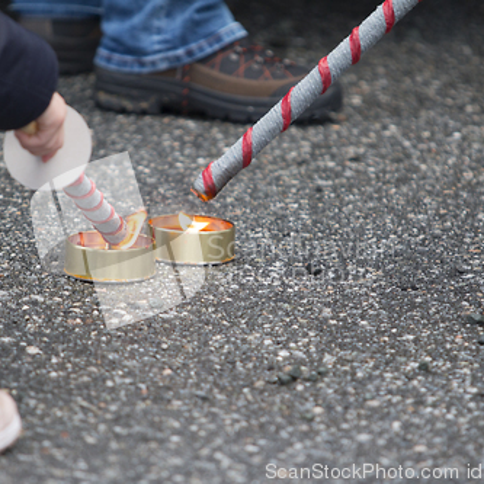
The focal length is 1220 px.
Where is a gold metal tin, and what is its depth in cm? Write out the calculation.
Position in the image: (108, 260)
Edge pixels: (64, 256), (154, 263)
Apparent size = √((154 − 64)² + (263 − 256)²) = 90 px
Real size ≈ 10.7 cm
Distance from the camera = focal length × real size / apparent size = 1220 × 10.7 / 90 = 145.0 cm
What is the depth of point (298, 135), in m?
1.998
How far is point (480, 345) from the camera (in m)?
1.303
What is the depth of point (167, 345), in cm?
129.6
